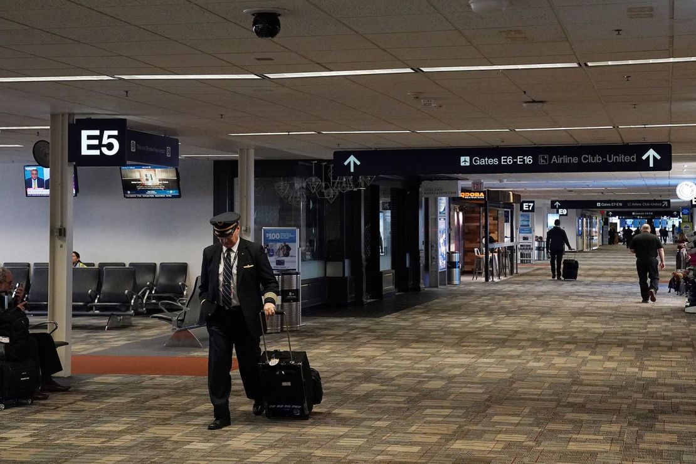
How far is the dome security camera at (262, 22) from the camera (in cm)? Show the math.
Opposite edges: (244, 13), (281, 13)
True span ≈ 20.8 cm
Span in pixels = 281 - 244 = 37 px
Focal length ≈ 910 px
Depth = focal length * true span / span in pixels = 910 * 20.8 / 37 = 511.6 cm
